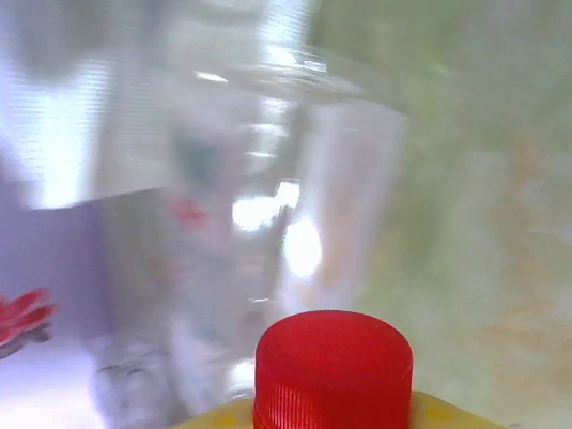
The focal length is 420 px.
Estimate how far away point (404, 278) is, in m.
0.150
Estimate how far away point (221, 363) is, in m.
0.286
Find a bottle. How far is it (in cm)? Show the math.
Location: (334, 368)
Edge pixels: (253, 411), (408, 411)
Size in the image = 408 - 253 = 155 px
Actual size ≈ 2.9 cm
Depth = focal length × actual size / size in the image = 420 × 2.9 / 155 = 7.9 cm
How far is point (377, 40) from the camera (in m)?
0.132
